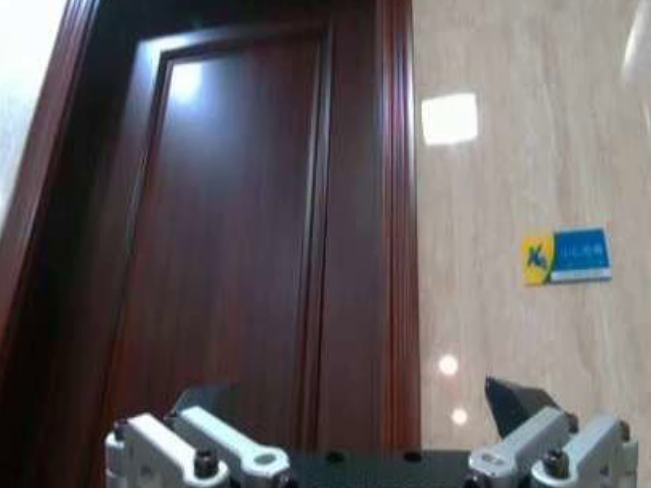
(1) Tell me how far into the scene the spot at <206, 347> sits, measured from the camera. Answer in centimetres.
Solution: The depth is 100.4 centimetres.
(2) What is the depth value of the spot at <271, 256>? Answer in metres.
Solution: The spot at <271, 256> sits about 1.030 metres away.
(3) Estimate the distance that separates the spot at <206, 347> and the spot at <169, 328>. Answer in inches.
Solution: Roughly 3.6 inches.
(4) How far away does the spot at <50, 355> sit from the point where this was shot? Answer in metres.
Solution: About 1.083 metres.
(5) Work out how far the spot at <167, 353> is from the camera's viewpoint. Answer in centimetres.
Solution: The camera is 102.3 centimetres from the spot at <167, 353>.
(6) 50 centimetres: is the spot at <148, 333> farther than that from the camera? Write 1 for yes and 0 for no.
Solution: 1
